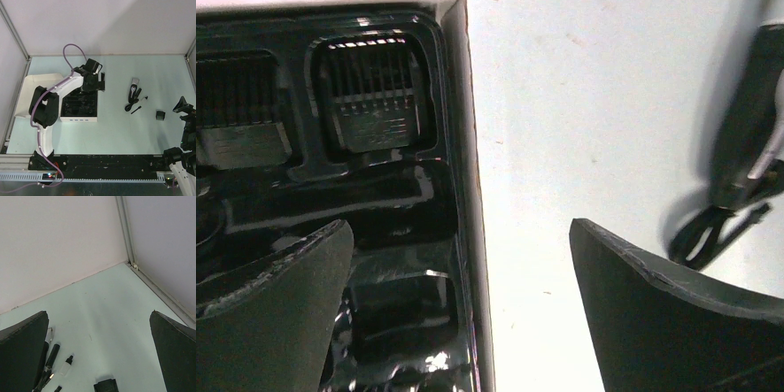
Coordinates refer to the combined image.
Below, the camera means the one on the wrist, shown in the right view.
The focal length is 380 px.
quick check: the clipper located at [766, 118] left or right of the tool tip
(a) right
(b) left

a

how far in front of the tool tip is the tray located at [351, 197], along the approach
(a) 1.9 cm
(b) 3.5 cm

b

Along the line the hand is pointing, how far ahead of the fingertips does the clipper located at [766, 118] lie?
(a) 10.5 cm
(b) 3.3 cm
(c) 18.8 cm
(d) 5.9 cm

a

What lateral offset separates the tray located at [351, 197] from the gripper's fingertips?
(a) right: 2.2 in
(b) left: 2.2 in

b

